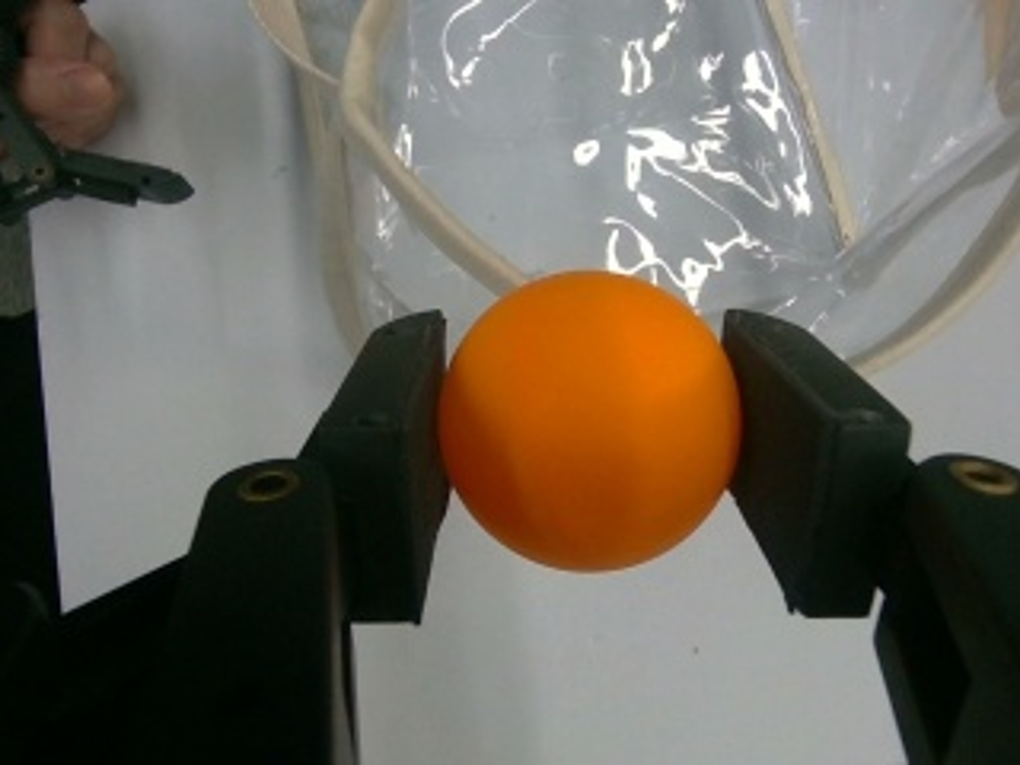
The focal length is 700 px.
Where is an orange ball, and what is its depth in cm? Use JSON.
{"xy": [588, 415], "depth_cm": 8.4}
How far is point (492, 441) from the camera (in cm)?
8.7
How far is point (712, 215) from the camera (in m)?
0.342
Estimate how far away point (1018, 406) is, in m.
0.327
